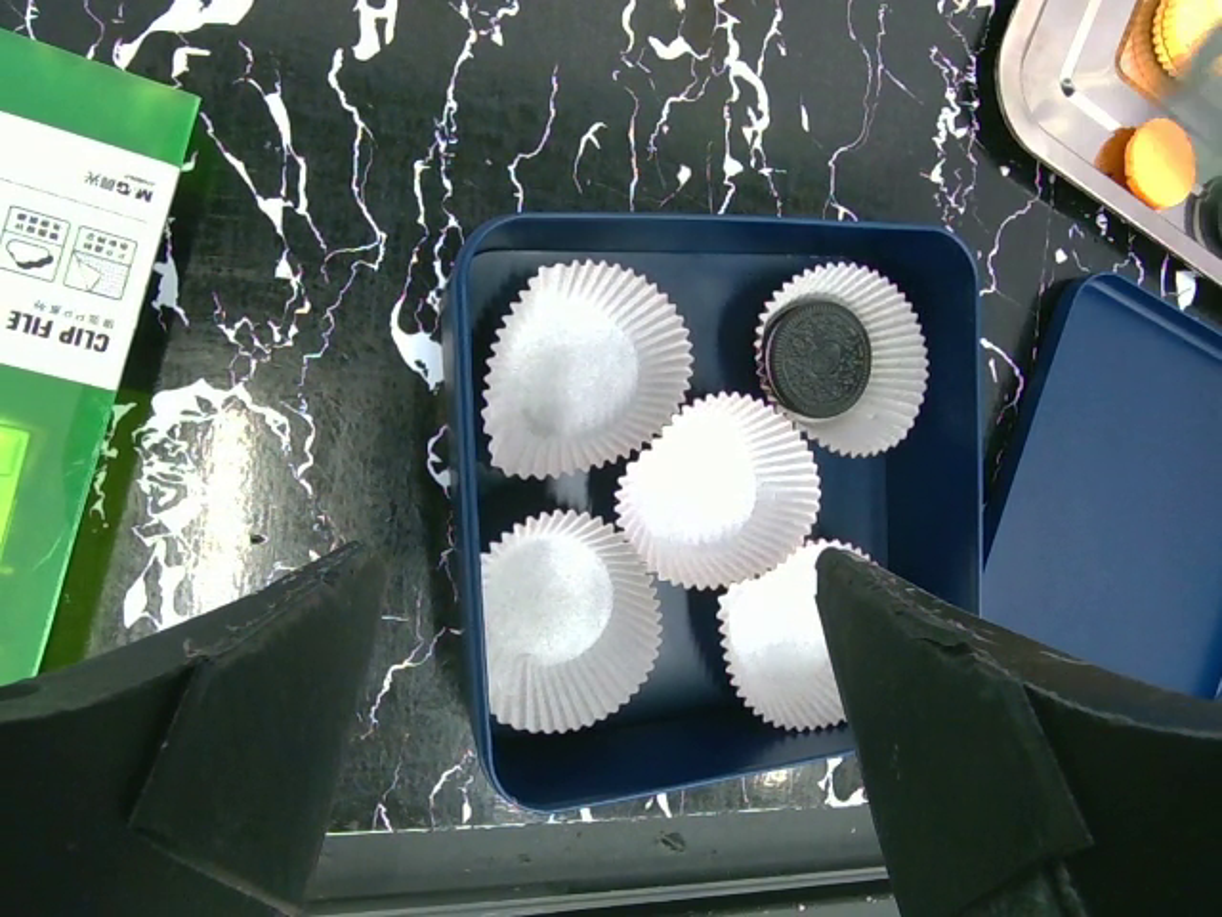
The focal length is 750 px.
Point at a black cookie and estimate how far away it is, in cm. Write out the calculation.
Pixel: (816, 344)
Edges: (817, 300), (817, 417)
Apparent span = 417 - 300 = 117 px
True span: about 4.6 cm
Depth = focal length * true span / apparent span = 750 * 4.6 / 117 = 29.5 cm
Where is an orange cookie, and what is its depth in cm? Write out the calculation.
Pixel: (1159, 161)
Edges: (1159, 119), (1159, 209)
Apparent span = 209 - 119 = 90 px
True span: about 4.1 cm
Depth = focal length * true span / apparent span = 750 * 4.1 / 90 = 34.2 cm
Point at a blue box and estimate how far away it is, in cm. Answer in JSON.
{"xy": [905, 505], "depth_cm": 30.7}
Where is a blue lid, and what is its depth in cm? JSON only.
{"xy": [1104, 514], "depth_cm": 35.9}
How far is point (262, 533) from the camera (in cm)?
25.5
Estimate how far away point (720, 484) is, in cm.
28.5
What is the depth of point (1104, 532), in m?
0.36
